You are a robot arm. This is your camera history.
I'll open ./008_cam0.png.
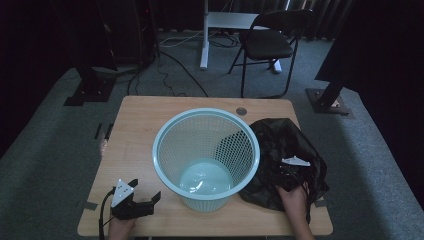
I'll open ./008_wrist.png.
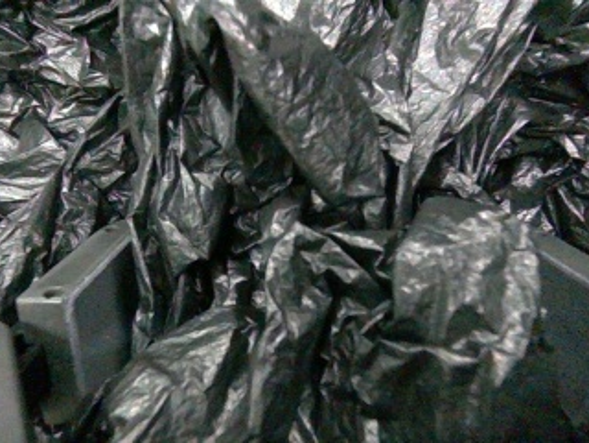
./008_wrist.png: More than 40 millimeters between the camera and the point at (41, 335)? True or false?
True
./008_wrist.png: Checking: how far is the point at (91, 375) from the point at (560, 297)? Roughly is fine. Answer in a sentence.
The distance is about 90 millimeters.
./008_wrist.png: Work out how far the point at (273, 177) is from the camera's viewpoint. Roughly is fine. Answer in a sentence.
The camera is 88 millimeters from the point at (273, 177).
